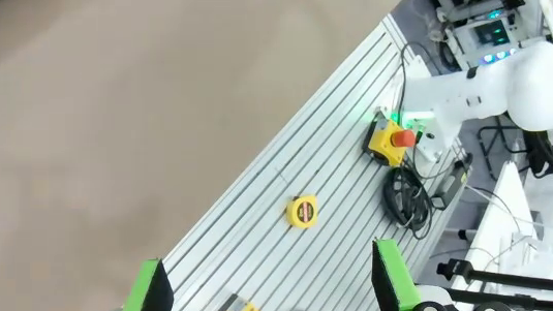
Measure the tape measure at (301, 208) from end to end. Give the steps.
Physical span ≈ 5.8 cm
Edge pixels: (301, 196), (301, 227)
Span in the image = 227 - 196 = 31 px
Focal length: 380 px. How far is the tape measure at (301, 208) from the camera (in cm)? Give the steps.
Distance = focal length * physical span / span in the image = 380 * 5.8 / 31 = 71.1 cm
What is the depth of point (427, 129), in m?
0.848
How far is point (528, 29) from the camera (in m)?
2.128
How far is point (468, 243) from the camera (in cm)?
129.3
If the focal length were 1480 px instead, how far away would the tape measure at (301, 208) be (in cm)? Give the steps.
Distance = focal length * physical span / span in the image = 1480 * 5.8 / 31 = 276.9 cm
